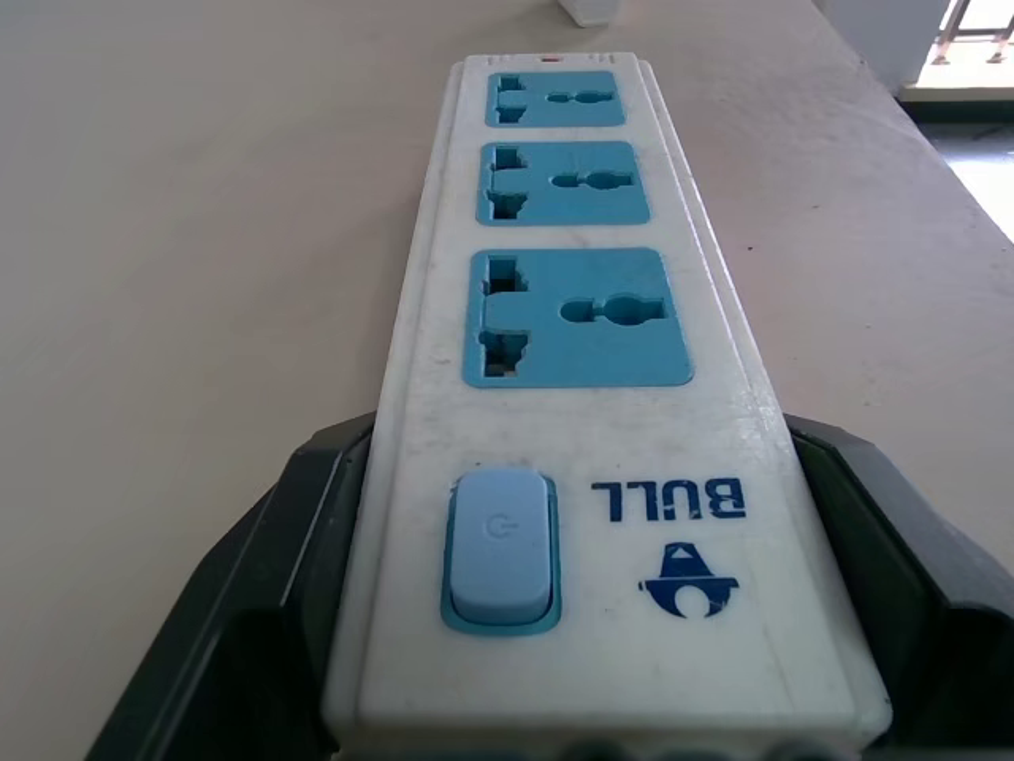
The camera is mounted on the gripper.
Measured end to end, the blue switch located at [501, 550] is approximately 1.9 centimeters.
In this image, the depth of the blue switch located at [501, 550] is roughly 7.0 centimeters.
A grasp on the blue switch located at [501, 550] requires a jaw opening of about 1.3 centimeters.
